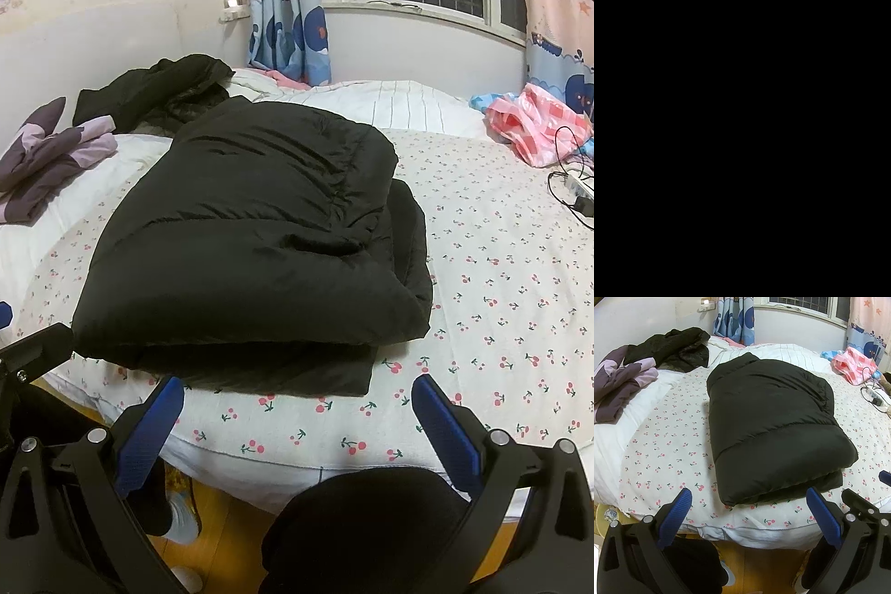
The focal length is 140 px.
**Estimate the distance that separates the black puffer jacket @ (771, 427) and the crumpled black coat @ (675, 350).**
76.7 centimeters

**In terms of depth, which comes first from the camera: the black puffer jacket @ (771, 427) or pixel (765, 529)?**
the black puffer jacket @ (771, 427)

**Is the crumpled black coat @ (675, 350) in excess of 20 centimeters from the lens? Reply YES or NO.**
YES

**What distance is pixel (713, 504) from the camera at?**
23.7 centimeters

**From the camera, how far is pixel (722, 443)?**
19.4 centimeters

